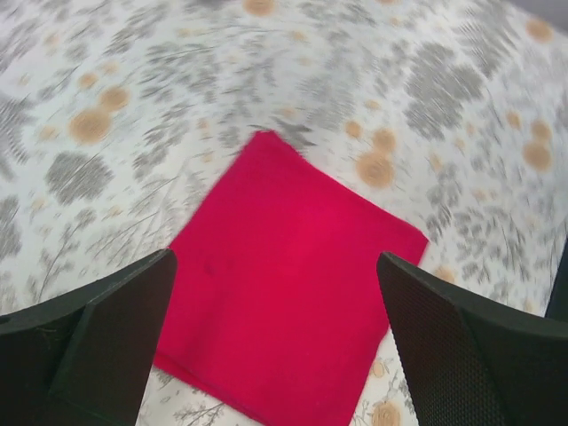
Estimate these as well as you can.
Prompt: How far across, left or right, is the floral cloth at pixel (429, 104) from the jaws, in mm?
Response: Right 192 mm

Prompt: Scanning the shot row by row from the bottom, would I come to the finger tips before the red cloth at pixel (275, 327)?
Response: No

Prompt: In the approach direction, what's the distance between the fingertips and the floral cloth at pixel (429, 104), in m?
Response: Roughly 0.308 m

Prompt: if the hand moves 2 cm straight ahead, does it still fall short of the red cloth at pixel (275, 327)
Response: Yes

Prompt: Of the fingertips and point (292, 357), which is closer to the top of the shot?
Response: The fingertips

